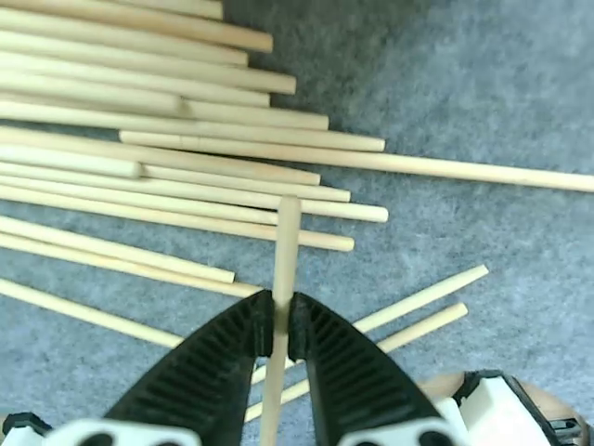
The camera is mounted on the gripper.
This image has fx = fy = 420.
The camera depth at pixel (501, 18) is 124 mm.
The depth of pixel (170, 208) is 147 mm.
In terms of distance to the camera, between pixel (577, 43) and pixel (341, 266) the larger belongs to pixel (341, 266).
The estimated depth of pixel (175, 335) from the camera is 179 mm.
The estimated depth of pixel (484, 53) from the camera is 129 mm.
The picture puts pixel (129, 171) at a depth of 137 mm.
